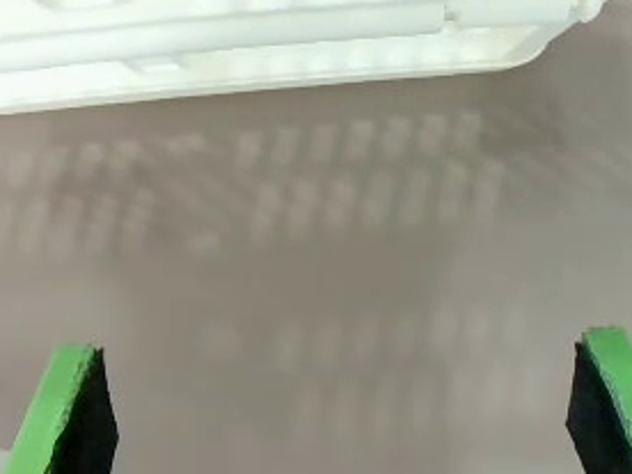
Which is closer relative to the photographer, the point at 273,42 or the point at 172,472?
the point at 273,42

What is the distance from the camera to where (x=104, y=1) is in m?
0.145

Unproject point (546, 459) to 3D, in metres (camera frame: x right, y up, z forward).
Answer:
(0.072, -0.072, 0.254)

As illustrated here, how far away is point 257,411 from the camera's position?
9.96 inches

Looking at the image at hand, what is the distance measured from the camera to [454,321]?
0.827 ft

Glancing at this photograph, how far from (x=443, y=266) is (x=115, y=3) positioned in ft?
0.458

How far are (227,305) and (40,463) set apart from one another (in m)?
0.145

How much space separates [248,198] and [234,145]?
0.054ft

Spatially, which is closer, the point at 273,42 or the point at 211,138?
the point at 273,42

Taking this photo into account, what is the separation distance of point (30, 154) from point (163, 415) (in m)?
0.091

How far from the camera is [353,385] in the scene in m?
0.253

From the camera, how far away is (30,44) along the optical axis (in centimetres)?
15.7

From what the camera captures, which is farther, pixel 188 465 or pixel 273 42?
pixel 188 465

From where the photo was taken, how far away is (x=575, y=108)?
25.0cm

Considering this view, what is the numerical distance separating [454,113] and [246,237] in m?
0.074

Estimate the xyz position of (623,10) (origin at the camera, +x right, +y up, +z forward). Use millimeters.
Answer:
(100, 71, 249)

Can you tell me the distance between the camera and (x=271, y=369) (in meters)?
0.253

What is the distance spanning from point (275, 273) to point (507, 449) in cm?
9.2

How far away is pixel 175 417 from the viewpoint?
0.253 metres

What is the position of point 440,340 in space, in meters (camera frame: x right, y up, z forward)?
(0.038, -0.032, 0.252)

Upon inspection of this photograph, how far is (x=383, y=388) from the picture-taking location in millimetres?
253
